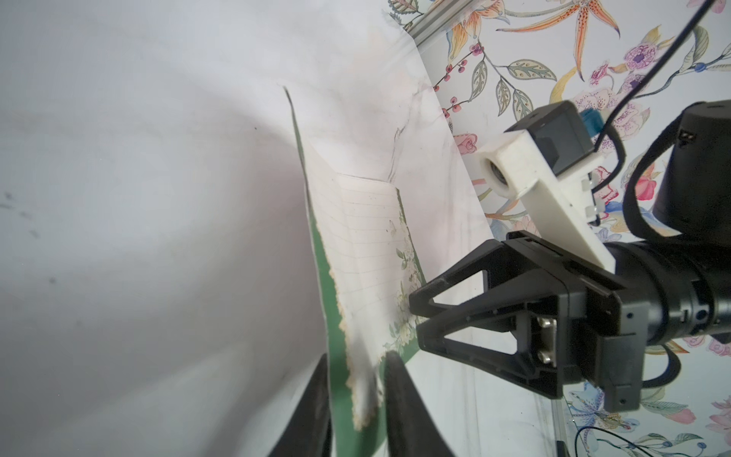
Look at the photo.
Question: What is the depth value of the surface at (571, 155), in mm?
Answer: Close to 131 mm.

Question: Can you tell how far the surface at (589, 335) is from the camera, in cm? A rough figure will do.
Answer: 13 cm.

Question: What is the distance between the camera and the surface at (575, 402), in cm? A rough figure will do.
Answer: Looks like 58 cm.

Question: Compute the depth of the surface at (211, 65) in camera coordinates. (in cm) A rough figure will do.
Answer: Its depth is about 12 cm.

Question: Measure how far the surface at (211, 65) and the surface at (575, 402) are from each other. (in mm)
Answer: Straight line: 855 mm.

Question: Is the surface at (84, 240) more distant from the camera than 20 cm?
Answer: no

